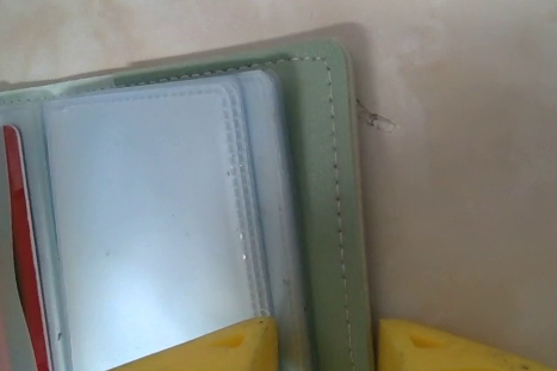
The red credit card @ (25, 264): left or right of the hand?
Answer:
left
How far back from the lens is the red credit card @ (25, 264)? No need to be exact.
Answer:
around 5 inches
